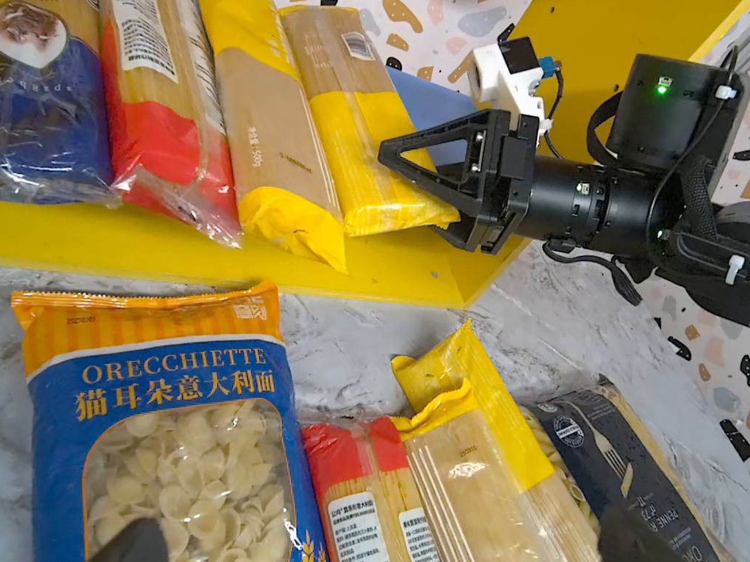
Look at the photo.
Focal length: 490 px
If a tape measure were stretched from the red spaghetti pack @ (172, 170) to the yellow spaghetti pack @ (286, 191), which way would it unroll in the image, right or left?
right
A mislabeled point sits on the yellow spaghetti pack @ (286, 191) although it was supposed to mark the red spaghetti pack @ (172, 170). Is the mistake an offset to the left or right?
right
